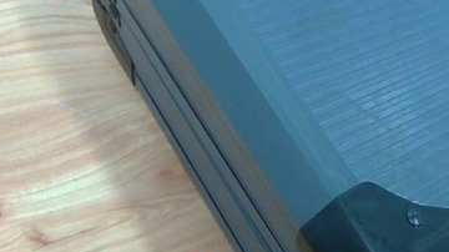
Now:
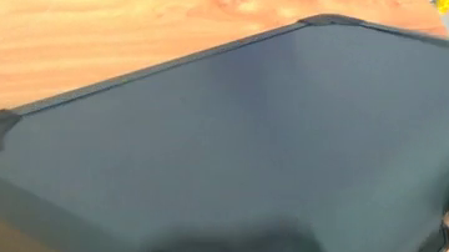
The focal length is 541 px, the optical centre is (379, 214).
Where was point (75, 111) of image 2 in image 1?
out of view
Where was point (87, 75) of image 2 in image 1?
out of view
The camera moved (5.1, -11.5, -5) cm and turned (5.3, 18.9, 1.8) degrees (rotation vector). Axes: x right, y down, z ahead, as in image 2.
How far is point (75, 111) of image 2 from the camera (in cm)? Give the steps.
Same point in image 1: out of view, so can't triangulate
Depth: about 27.2 cm
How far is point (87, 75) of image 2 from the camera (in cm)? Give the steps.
Same point in image 1: out of view, so can't triangulate
Depth: about 40.6 cm
